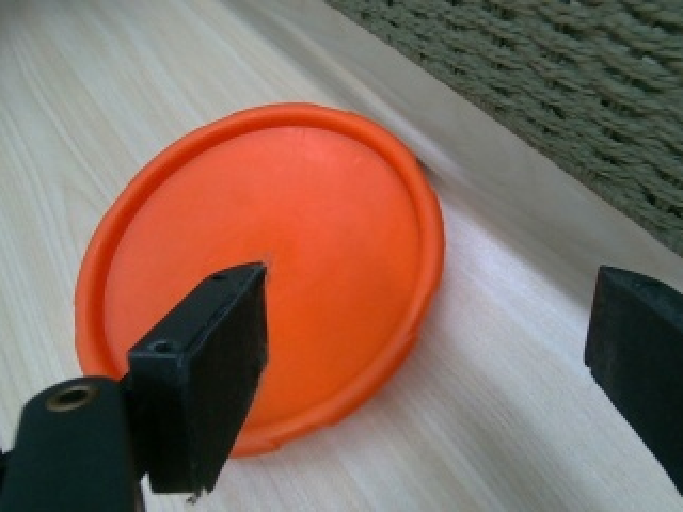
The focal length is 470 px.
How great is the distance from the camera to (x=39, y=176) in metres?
0.272

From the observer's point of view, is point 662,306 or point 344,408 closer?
point 662,306

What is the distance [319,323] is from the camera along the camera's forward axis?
0.594 ft

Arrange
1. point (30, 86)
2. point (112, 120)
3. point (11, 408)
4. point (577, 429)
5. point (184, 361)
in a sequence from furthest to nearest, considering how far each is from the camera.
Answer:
point (30, 86) → point (112, 120) → point (11, 408) → point (577, 429) → point (184, 361)

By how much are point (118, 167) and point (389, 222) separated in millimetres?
160

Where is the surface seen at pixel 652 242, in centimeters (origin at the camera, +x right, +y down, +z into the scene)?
(11.8, -0.5, 16.6)

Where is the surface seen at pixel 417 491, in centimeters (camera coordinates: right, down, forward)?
(2.5, 7.8, 15.2)

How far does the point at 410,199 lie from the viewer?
0.180m

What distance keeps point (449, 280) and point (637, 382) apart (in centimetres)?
10.4

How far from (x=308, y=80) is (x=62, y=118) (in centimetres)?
15.3

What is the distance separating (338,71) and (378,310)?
142 mm

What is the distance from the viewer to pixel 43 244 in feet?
0.811

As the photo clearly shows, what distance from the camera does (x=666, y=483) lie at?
0.133 m

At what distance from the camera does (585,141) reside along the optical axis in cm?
16.6

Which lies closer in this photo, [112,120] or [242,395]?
[242,395]

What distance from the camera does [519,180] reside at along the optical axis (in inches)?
7.56

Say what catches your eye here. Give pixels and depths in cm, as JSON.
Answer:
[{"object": "orange round plate", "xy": [282, 257], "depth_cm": 19.9}, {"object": "basket", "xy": [658, 97], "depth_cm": 13.0}]

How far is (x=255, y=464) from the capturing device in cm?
17.0
